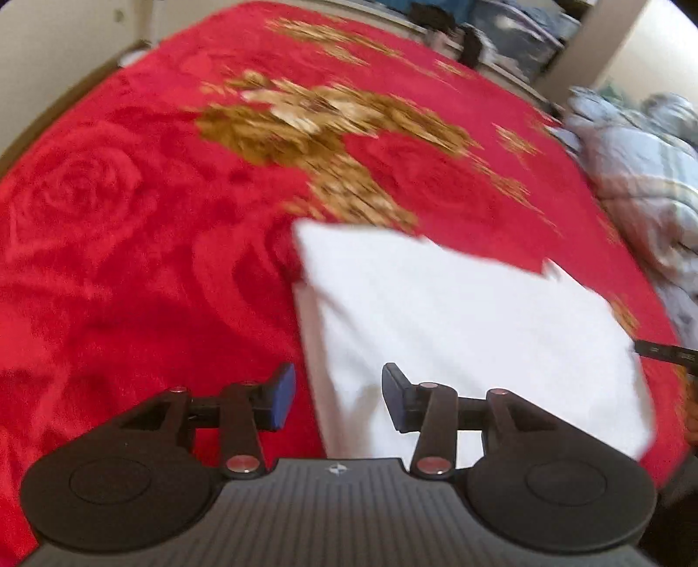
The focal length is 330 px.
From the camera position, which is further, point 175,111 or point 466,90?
point 466,90

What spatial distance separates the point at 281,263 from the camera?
24.8cm

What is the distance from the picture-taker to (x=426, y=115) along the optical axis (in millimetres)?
561

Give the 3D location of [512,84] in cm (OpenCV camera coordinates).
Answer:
(115.4, -138.7, 163.3)

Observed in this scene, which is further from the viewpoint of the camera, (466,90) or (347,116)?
(466,90)

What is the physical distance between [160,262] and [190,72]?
39.0 centimetres

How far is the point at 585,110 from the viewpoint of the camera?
3.501ft

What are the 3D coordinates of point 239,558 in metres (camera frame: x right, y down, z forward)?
(-0.015, 0.040, 0.035)

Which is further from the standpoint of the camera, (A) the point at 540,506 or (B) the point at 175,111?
(B) the point at 175,111

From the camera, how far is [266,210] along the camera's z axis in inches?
10.76

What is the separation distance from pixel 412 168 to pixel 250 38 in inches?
21.53

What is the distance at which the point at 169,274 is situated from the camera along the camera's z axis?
0.682 feet

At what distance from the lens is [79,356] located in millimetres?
153

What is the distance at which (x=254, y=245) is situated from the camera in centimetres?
24.9

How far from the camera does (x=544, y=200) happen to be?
553 mm

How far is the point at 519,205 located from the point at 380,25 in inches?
67.63

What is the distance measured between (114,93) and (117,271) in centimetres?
33.5
